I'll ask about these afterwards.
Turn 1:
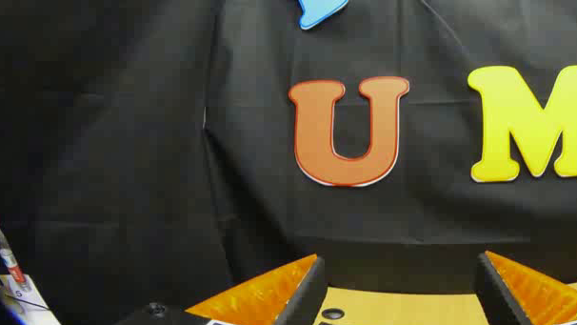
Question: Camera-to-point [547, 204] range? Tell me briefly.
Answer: The camera is 48.0 cm from point [547, 204].

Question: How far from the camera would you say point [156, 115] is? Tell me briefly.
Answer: Around 80.3 cm.

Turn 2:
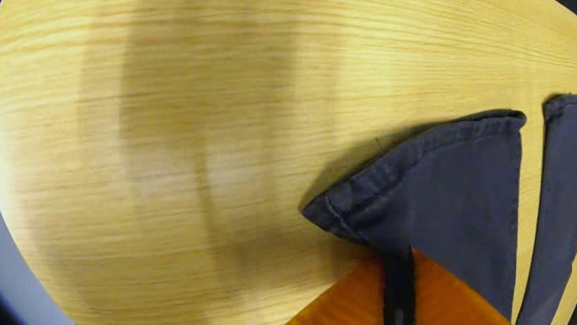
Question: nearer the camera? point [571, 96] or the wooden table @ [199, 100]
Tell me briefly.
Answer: Pretty sure it's the wooden table @ [199, 100].

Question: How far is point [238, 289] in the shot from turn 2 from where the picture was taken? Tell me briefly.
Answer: The camera is 12.2 cm from point [238, 289] in the shot from turn 2.

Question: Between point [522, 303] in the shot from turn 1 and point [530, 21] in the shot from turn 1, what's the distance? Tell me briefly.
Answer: I'd say 74.5 cm.

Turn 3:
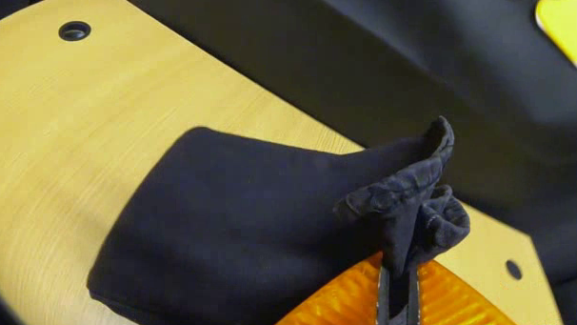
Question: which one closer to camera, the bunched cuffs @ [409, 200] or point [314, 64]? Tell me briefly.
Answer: The bunched cuffs @ [409, 200] is closest.

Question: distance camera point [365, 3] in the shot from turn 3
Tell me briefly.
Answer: Roughly 32.5 cm.

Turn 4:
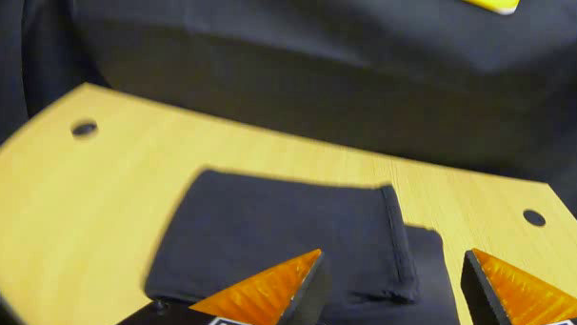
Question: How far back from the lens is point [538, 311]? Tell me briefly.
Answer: About 6.2 cm from the camera.

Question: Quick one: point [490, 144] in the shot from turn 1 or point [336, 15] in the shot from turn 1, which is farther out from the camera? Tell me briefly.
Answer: Point [336, 15] in the shot from turn 1 sits farther back.

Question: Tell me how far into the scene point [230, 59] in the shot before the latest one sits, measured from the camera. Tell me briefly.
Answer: About 43.7 cm.

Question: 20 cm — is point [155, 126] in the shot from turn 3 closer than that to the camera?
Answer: no

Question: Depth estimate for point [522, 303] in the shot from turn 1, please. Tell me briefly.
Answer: Roughly 7.5 cm from the viewpoint.

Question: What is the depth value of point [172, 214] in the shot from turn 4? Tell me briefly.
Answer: Estimated at 36.9 cm.

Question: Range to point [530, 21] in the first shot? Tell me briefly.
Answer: Close to 46.5 cm.

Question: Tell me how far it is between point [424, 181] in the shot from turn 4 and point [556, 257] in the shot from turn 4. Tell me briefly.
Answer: Close to 29.0 cm.

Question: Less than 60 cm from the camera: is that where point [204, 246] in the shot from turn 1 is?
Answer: no

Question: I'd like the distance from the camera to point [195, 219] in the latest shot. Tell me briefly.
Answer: Close to 36.6 cm.

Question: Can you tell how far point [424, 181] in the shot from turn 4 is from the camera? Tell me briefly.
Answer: About 50.4 cm from the camera.

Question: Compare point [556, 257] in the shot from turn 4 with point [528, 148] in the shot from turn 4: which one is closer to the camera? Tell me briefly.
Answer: Point [556, 257] in the shot from turn 4 is nearer the lens.

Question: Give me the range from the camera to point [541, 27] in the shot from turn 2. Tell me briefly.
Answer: The camera is 18.4 cm from point [541, 27] in the shot from turn 2.

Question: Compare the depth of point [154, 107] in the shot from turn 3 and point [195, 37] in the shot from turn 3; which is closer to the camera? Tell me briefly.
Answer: Point [154, 107] in the shot from turn 3, by the look of it.

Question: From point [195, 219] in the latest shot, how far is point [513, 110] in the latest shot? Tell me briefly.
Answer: ~53.9 cm

